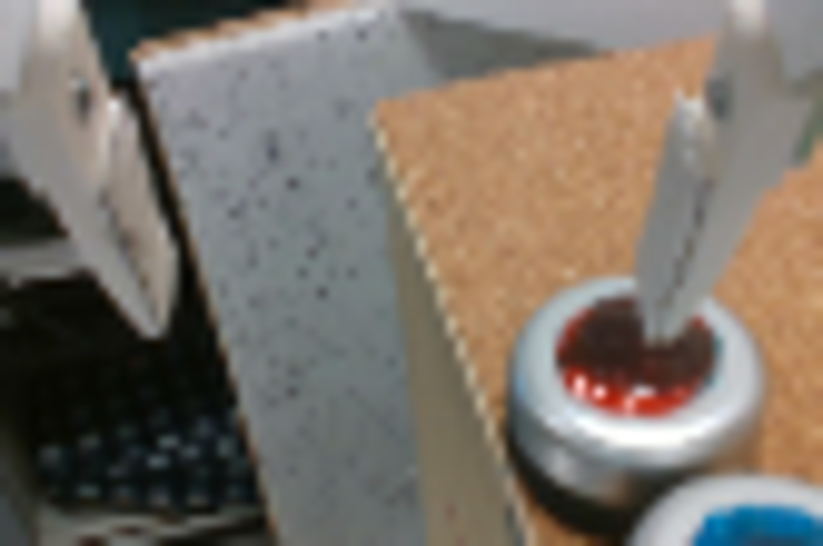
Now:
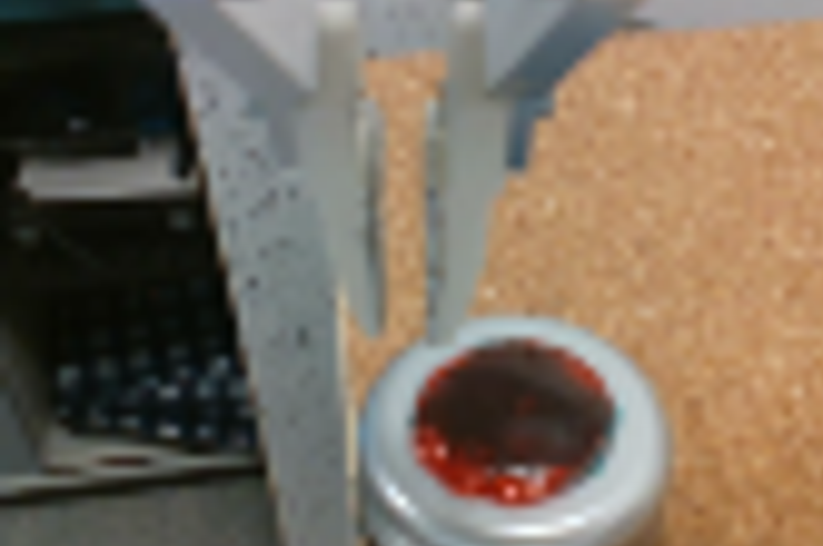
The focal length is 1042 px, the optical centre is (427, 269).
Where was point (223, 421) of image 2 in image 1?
[214, 482]
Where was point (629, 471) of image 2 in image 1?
[737, 380]
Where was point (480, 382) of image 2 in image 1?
[604, 328]
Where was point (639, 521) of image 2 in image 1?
[751, 417]
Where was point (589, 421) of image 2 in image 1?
[698, 347]
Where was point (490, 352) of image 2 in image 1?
[609, 304]
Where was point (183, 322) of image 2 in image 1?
[162, 388]
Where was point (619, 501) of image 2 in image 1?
[734, 403]
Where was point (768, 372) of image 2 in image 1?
[810, 308]
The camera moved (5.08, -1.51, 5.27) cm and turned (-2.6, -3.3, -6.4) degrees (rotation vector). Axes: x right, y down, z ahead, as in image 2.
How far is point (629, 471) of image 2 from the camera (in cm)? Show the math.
In image 1: (737, 380)
Lens distortion: small
With the camera's turn undone = (737, 380) rotated by (2.6, 3.3, 6.4) degrees = (790, 372)
Shift in x = 790 - 629 = 161 px
Pixels from centre = 790 - 427 = 363 px
Depth = (focal length * move right - pixels from centre * move ahead) / shift = (1042 * 5.08 - 363 * 5.27) / 161 = (5293.36 - 1913.01) / 161 = 3380.35 / 161 = 21.0 cm
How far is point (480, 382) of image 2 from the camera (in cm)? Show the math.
In image 1: (604, 328)
Lens distortion: small
With the camera's turn undone = (604, 328) rotated by (2.6, 3.3, 6.4) degrees = (661, 304)
Shift in x = 661 - 480 = 181 px
Pixels from centre = 661 - 427 = 234 px
Depth = (focal length * move right - pixels from centre * move ahead) / shift = (1042 * 5.08 - 234 * 5.27) / 181 = (5293.36 - 1233.18) / 181 = 4060.18 / 181 = 22.4 cm
